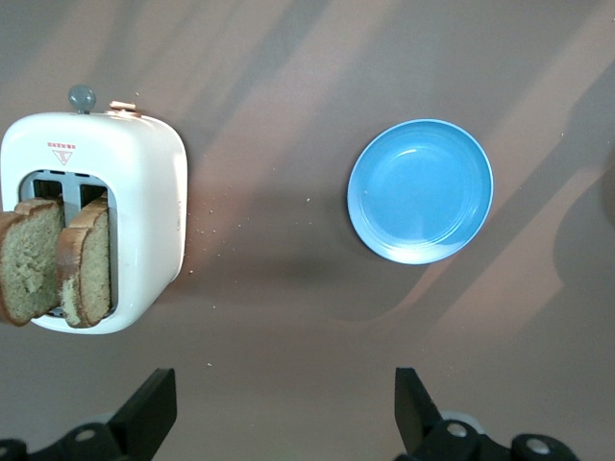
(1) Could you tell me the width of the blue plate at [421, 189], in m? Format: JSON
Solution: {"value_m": 0.201}
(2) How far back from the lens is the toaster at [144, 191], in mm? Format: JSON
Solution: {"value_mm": 360}
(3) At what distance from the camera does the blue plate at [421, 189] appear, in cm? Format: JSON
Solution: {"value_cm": 52.1}
